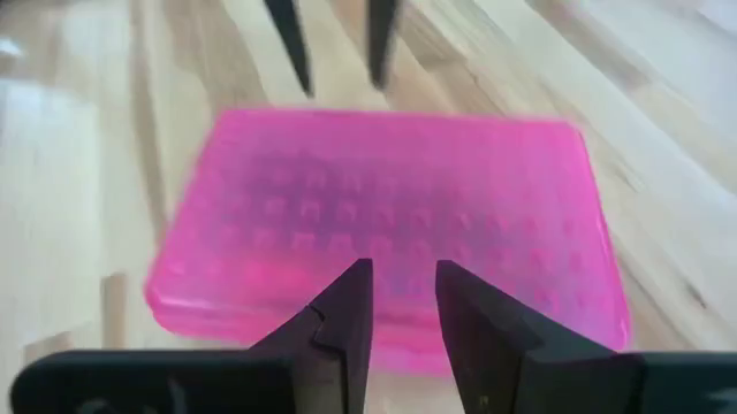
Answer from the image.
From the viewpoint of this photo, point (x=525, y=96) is 29.1 centimeters away.
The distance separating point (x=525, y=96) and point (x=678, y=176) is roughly 11.6 centimeters.
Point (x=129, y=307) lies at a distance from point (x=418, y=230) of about 18.3 centimeters.
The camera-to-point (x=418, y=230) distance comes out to 15.1 centimeters.
